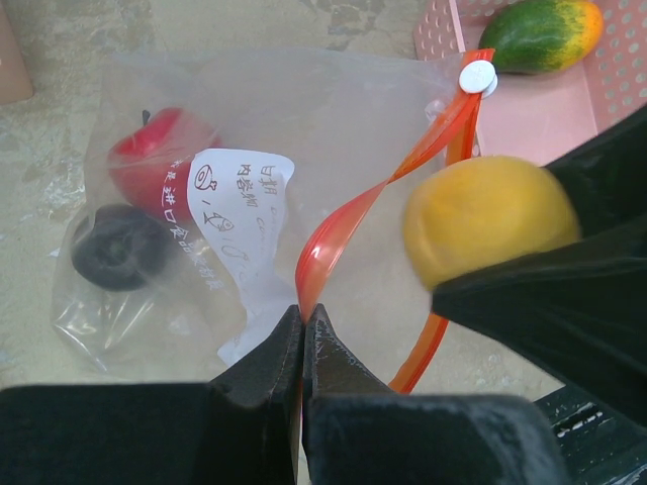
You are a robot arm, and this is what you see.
Would the dark ball near (117, 247) go between two walls 9 cm apart? (Y/N)
Y
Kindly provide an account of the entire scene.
A transparent bag with an orange zip strip and a white slider lies on a mottled grey surface, with a red apple-like item and a dark round item inside it. Black gripper parts extend in from the bottom and right, and a rounded yellow object is held at the right. In the upper right, a pink basket contains a green and orange fruit-like object.
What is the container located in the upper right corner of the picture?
A pink perforated plastic basket
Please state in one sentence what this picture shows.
A black gripper holds a rounded yellow object beside a clear plastic bag with an orange closure, which contains a red apple-like item and a dark round item.
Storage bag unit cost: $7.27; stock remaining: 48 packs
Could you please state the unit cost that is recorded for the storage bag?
The recorded unit cost of the storage bag is $7.27.
